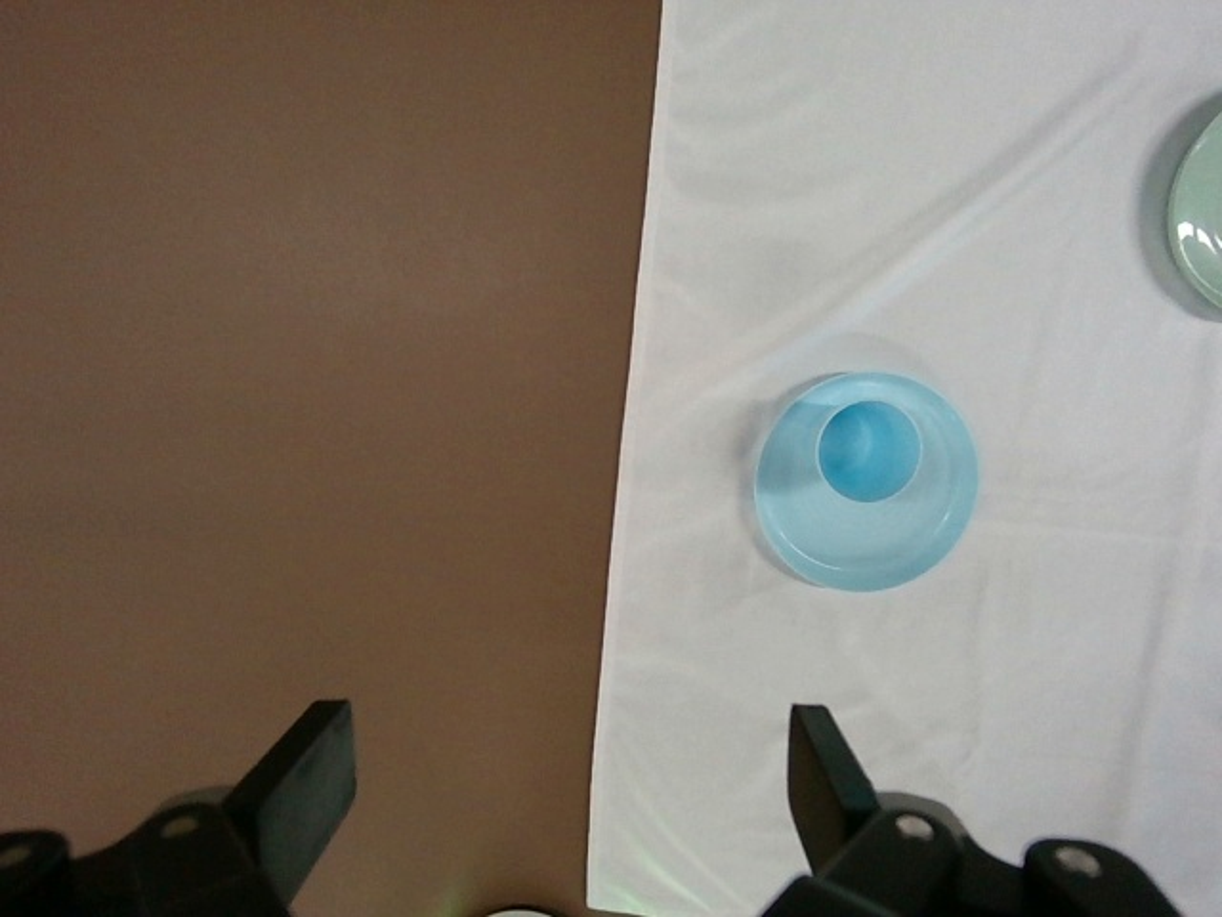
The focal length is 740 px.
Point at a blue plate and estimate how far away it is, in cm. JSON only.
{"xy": [867, 478], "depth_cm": 59.4}
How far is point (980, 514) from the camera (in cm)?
62.1
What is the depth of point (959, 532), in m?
0.618
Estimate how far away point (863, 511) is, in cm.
61.5
